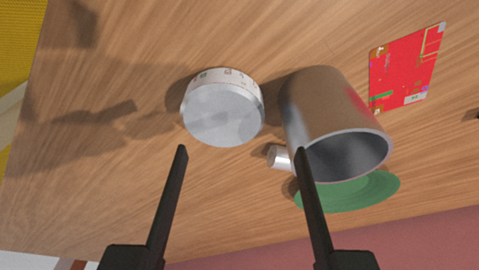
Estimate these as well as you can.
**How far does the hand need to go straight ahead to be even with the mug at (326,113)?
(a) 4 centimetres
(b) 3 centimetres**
b

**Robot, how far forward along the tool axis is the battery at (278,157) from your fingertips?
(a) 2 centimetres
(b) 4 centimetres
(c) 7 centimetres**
c

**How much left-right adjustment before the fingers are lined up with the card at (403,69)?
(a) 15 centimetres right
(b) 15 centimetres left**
a

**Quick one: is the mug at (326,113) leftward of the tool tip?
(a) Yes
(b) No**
b

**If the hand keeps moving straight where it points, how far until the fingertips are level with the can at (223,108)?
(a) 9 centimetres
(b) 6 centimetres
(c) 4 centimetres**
b

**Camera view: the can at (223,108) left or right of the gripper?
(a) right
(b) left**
b

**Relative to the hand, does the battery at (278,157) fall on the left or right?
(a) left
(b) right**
b

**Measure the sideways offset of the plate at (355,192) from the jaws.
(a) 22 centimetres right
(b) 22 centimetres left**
a

